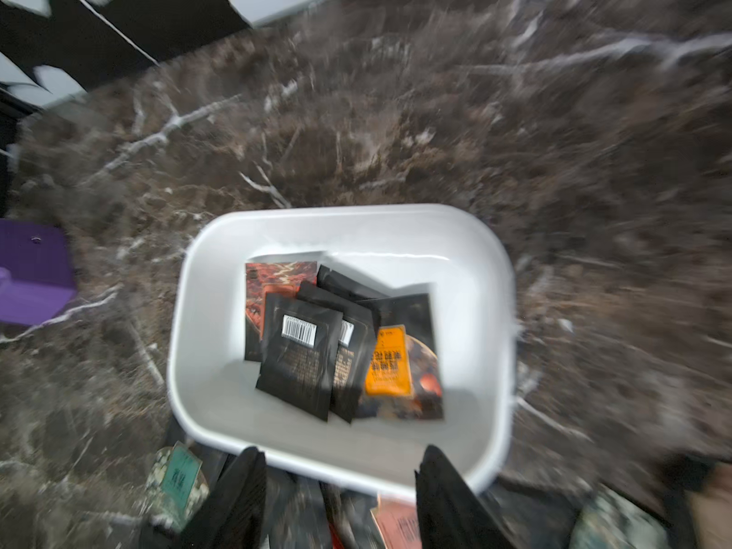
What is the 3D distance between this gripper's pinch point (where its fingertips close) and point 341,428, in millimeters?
158

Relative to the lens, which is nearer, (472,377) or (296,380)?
(472,377)

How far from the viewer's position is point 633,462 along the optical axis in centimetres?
20.9

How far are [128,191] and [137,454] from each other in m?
0.294

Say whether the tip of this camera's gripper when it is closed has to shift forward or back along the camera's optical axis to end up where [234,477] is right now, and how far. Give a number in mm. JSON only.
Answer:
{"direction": "back", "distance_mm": 23}

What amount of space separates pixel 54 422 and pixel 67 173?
0.322 metres

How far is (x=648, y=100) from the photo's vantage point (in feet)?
0.790

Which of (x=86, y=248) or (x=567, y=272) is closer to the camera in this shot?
(x=567, y=272)

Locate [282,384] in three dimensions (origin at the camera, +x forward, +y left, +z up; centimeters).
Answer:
(26.1, 7.4, -9.0)

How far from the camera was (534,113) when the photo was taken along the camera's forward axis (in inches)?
10.20

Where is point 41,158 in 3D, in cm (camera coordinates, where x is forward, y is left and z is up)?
(43.5, 50.8, 16.9)

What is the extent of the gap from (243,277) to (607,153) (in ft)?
1.010

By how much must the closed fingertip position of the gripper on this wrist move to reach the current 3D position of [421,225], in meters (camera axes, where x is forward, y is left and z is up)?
(0.124, -0.046, 0.083)

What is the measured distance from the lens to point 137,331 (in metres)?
0.332

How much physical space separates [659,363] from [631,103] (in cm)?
17.0

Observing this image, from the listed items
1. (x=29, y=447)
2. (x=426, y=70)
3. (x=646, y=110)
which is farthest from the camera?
(x=29, y=447)

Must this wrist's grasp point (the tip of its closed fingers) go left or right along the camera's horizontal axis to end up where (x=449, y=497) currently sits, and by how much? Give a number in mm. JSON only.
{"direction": "right", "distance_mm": 27}

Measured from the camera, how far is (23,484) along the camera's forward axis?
13.43 inches

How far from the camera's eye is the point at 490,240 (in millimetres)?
187

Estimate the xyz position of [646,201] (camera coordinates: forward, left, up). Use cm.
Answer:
(23.1, -19.0, 4.6)

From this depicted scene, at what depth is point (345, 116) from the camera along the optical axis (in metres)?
0.304

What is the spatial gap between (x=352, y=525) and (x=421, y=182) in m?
0.269

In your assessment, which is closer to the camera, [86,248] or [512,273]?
[512,273]

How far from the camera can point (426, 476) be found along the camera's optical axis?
82 mm

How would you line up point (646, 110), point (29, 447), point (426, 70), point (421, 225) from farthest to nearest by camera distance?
point (29, 447)
point (426, 70)
point (646, 110)
point (421, 225)

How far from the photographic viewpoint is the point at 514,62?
27.0 cm

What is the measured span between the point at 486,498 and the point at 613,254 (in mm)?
181
